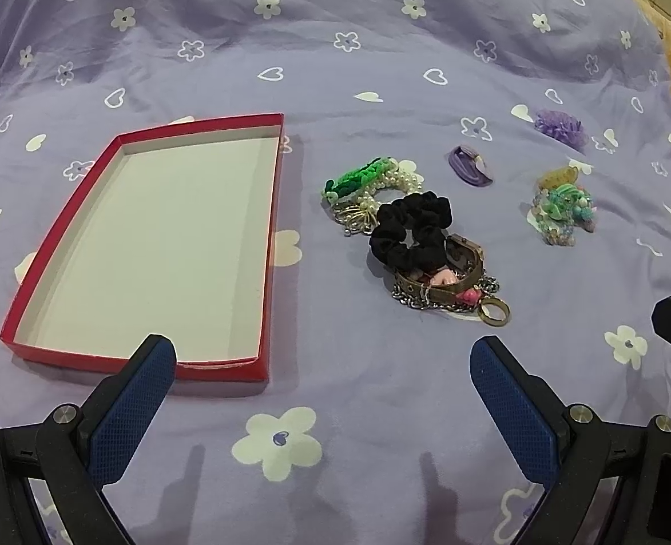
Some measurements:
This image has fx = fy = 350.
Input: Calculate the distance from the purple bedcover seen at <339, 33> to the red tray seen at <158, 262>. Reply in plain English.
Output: From the purple bedcover seen at <339, 33> to the red tray seen at <158, 262> it is 45.1 centimetres.
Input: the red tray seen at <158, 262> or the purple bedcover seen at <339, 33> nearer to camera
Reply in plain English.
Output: Between the purple bedcover seen at <339, 33> and the red tray seen at <158, 262>, the nearer to the camera turns out to be the red tray.
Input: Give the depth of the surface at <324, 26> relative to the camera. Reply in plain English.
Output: The surface at <324, 26> appears at a camera distance of 46.1 centimetres.
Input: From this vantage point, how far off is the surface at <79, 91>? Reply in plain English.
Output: The distance from the camera to the surface at <79, 91> is 39.8 centimetres.
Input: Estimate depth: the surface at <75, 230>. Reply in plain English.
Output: The surface at <75, 230> sits 27.3 centimetres from the camera.
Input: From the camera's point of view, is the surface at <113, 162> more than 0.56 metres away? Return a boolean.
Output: false
